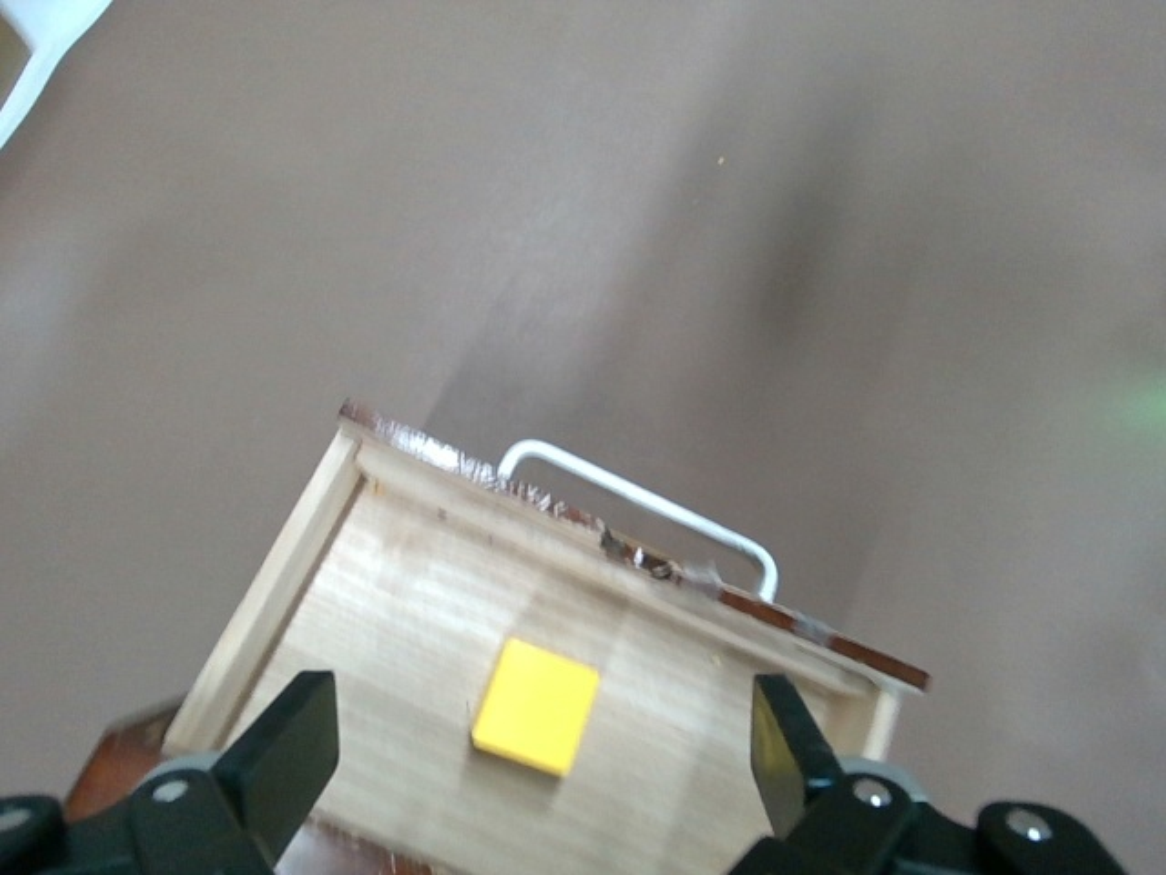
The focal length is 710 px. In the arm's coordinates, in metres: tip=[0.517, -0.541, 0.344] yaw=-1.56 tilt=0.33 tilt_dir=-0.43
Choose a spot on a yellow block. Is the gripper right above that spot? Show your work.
Yellow block: pixel (536, 706)
Spot straight below the gripper: (515, 654)
Offset right in the image ≈ 0.010 m
Offset up in the image ≈ -0.025 m
Image right, in the arm's axes = (cos(yaw), sin(yaw)) = (cos(-1.56), sin(-1.56)) = (0.011, -1.000)
Image up, in the arm's axes = (-sin(yaw), cos(yaw)) = (1.000, 0.011)
Move = offset right × image right + offset up × image up = 0.010 × (0.011, -1.000) + (-0.025) × (1.000, 0.011) = (-0.025, -0.010) m
New position = tip + move = (0.517, -0.541) + (-0.025, -0.010) = (0.492, -0.551) m
Distance to move = √((-0.025)² + (-0.010)²) = 0.027 m
Lined up (within 0.02 m)? 0.027 ≥ 0.02, so no
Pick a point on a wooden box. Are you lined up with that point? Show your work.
Wooden box: pixel (410, 560)
Spot straight below the gripper: (515, 654)
Offset right in the image ≈ -0.056 m
Offset up in the image ≈ 0.048 m
Image right, in the arm's axes = (cos(yaw), sin(yaw)) = (cos(-1.56), sin(-1.56)) = (0.011, -1.000)
Image up, in the arm's axes = (-sin(yaw), cos(yaw)) = (1.000, 0.011)
Move = offset right × image right + offset up × image up = -0.056 × (0.011, -1.000) + 0.048 × (1.000, 0.011) = (0.047, 0.057) m
New position = tip + move = (0.517, -0.541) + (0.047, 0.057) = (0.564, -0.484) m
Distance to move = √(0.047² + 0.057²) = 0.074 m
Lined up (within 0.02 m)? 0.074 ≥ 0.02, so no
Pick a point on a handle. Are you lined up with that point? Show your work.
Handle: pixel (543, 451)
Spot straight below the gripper: (515, 654)
Offset right in the image ≈ 0.027 m
Offset up in the image ≈ 0.135 m
Image right, in the arm's axes = (cos(yaw), sin(yaw)) = (cos(-1.56), sin(-1.56)) = (0.011, -1.000)
Image up, in the arm's axes = (-sin(yaw), cos(yaw)) = (1.000, 0.011)
Move = offset right × image right + offset up × image up = 0.027 × (0.011, -1.000) + 0.135 × (1.000, 0.011) = (0.135, -0.026) m
New position = tip + move = (0.517, -0.541) + (0.135, -0.026) = (0.652, -0.567) m
Distance to move = √(0.135² + (-0.026)²) = 0.137 m
Lined up (within 0.02 m)? 0.137 ≥ 0.02, so no
